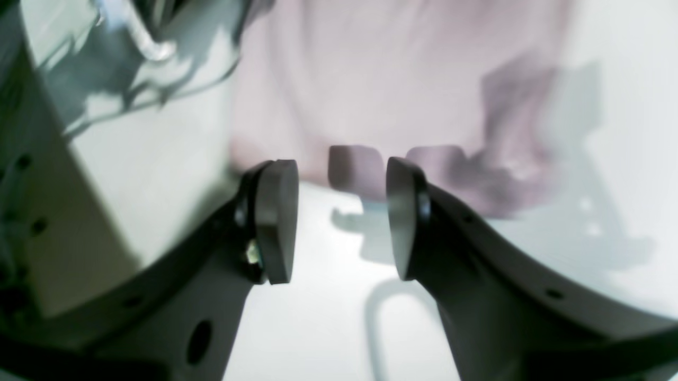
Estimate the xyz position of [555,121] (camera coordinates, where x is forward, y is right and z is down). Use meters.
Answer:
(0.155, 0.116, -0.037)

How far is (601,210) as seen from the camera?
15.6 centimetres

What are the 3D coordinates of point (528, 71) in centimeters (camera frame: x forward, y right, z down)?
(15.5, 10.1, -6.4)

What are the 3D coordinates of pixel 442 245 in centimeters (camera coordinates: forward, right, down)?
(7.8, 2.7, 1.5)

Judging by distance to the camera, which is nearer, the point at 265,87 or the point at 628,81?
the point at 628,81

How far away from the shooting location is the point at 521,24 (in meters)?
0.15

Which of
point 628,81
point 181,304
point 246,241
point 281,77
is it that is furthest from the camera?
point 281,77

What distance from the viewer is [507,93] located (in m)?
0.16

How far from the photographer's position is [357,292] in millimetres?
208

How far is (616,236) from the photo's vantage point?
156 mm

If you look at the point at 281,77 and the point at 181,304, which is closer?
the point at 181,304

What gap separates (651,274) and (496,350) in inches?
6.52

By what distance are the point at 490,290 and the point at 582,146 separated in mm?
142

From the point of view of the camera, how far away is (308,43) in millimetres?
188

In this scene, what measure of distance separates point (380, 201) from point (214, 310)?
0.441 ft

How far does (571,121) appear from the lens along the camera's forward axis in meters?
0.15

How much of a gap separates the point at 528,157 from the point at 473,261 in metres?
0.13

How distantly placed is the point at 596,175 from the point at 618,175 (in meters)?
0.01

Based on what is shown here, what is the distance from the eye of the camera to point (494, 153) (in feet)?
0.55

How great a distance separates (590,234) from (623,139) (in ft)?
0.17

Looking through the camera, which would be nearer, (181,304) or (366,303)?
(181,304)

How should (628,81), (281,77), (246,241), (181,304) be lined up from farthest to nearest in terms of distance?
1. (281,77)
2. (628,81)
3. (246,241)
4. (181,304)

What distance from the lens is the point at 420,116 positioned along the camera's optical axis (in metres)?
0.18
